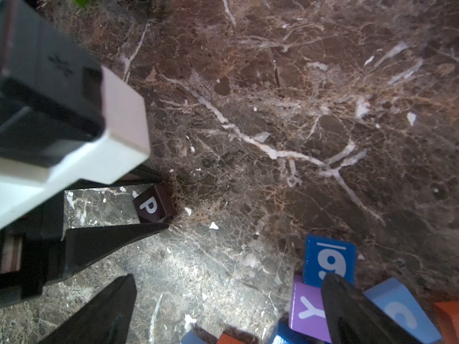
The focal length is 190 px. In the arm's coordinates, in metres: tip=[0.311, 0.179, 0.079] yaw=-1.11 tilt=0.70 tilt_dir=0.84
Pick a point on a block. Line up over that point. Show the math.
Block: at (330, 254)
Spot straight below the gripper: (251, 256)
Gap right in the image ≈ 0.056 m
Gap up in the image ≈ 0.008 m
Image right, in the arm's axes = (cos(yaw), sin(yaw)) = (cos(-1.11), sin(-1.11)) = (0.445, -0.896)
Image up, in the arm's axes = (-sin(yaw), cos(yaw)) = (0.896, 0.445)
Move = gap right · image right + gap up · image up = 0.056 · (0.445, -0.896) + 0.008 · (0.896, 0.445) = (0.032, -0.047) m
Goal = tip + move = (0.311, 0.179) + (0.032, -0.047) = (0.343, 0.132) m
Length of the move = √(0.032² + (-0.047)²) = 0.057 m
Already lined up (within 0.02 m)? 0.057 ≥ 0.02, so no
